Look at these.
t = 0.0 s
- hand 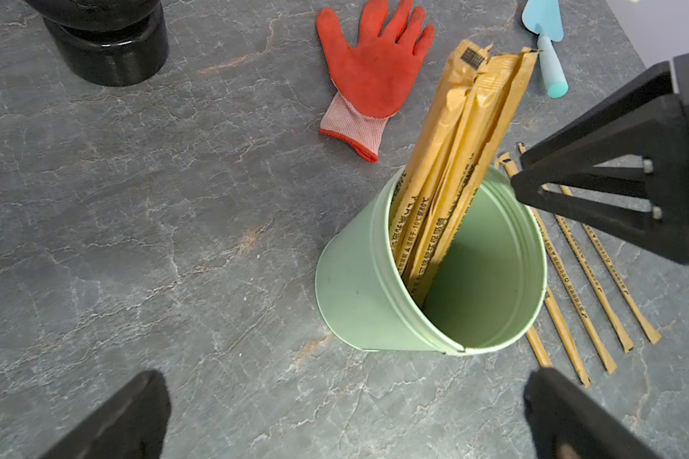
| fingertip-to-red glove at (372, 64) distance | 38 centimetres |
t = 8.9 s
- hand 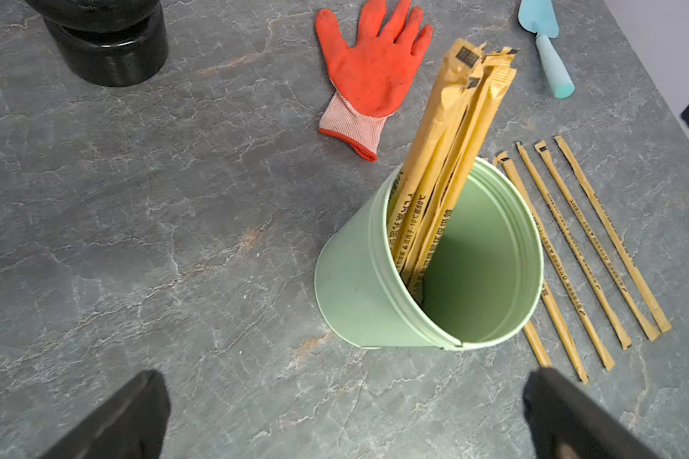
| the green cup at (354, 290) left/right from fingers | 1 centimetre to the right |
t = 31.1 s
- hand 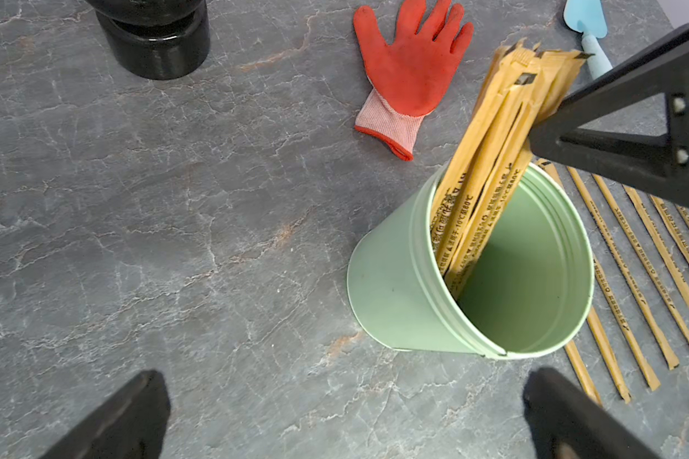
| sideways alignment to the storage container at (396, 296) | 4 centimetres to the right |
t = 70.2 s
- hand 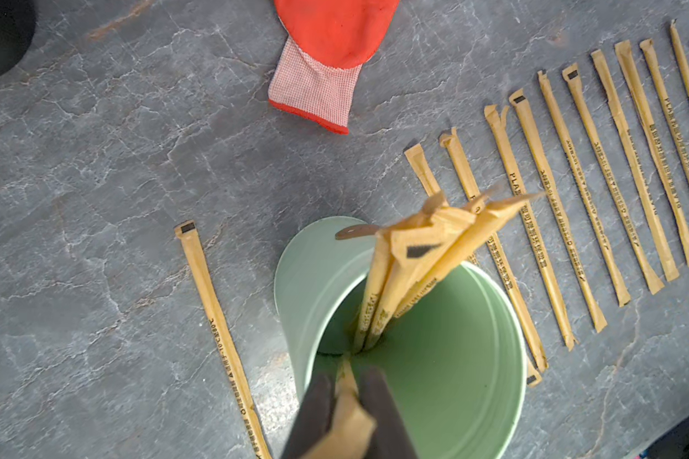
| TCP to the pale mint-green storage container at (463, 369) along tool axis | 8 centimetres |
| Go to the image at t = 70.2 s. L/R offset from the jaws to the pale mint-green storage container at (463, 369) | 7 centimetres to the right |
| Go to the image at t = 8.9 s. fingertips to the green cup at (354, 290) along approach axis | 12 centimetres |
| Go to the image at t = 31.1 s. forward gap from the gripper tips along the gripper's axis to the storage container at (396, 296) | 11 centimetres |
